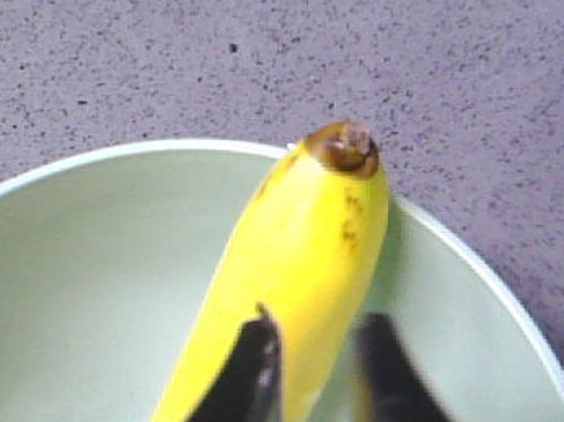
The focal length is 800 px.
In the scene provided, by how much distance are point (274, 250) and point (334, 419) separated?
93 millimetres

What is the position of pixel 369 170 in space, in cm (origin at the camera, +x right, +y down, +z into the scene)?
(2.1, -1.0, 18.7)

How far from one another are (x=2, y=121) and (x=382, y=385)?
29.1 cm

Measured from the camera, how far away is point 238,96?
1.130 feet

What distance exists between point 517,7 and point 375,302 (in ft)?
0.621

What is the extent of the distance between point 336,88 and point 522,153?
0.272ft

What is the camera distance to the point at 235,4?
369 mm

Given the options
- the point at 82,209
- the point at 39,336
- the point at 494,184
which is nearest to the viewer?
the point at 82,209

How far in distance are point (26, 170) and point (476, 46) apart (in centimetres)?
20.1

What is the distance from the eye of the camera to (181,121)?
34.0cm

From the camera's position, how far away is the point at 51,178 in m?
0.222

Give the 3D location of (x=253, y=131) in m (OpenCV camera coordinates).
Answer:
(-0.012, -0.034, 0.336)

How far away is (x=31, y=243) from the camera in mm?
235

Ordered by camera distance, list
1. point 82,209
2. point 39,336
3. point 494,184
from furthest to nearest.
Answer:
point 494,184
point 39,336
point 82,209

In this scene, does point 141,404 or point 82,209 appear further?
point 141,404

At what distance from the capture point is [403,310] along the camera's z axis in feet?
0.767

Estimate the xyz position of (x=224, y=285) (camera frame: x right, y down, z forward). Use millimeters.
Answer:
(-15, 19, 211)

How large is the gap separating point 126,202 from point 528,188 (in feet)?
0.545

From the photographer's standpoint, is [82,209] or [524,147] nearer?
[82,209]

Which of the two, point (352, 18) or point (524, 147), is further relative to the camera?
point (352, 18)

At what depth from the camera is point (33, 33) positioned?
1.205ft

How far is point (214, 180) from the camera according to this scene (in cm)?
22.8

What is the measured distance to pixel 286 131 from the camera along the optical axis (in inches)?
13.19
